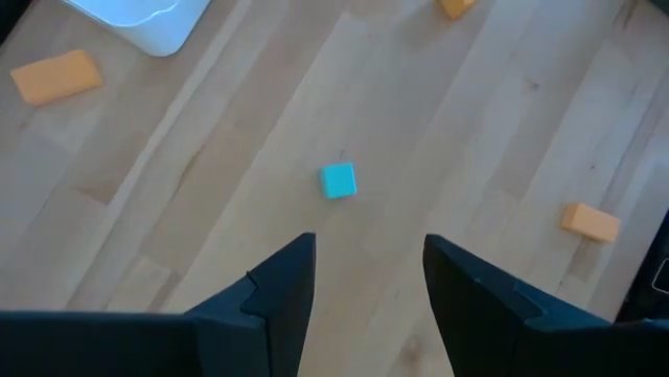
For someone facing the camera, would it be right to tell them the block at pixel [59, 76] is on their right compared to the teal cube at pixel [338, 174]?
yes
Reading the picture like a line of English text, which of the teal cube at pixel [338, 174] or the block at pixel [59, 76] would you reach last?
the teal cube
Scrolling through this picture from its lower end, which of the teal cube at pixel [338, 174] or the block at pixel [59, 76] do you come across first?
the teal cube
